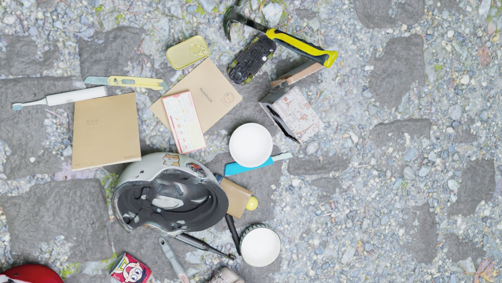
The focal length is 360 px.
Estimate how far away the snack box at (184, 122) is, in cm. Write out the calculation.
Edge pixels: (176, 93), (193, 151)
Physical size ≈ 15.8 cm
Size in the image = √((193 − 176)² + (151 − 93)²) = 60 px
Depth = focal length × physical size ÷ size in the image = 360 × 15.8 ÷ 60 = 94.8 cm
